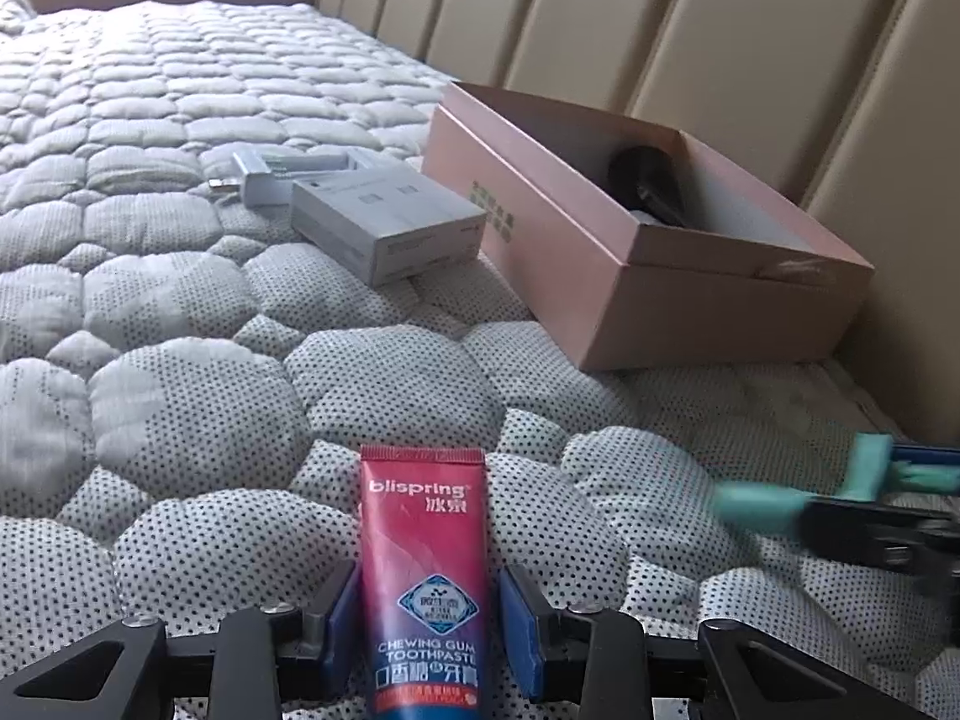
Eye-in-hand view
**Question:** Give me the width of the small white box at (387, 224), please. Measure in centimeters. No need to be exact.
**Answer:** Probably around 8 centimeters.

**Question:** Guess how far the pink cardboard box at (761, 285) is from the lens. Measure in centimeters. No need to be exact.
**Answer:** Depth: 25 centimeters.

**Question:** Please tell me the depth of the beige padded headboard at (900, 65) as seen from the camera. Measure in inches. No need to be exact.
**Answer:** It's 10 inches away.

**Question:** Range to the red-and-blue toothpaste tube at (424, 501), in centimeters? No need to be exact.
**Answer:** Somewhere near 15 centimeters.

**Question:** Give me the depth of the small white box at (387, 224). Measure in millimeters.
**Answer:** Approximately 257 millimeters.

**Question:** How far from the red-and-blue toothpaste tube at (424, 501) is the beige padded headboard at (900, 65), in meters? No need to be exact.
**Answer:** That's roughly 0.39 meters.

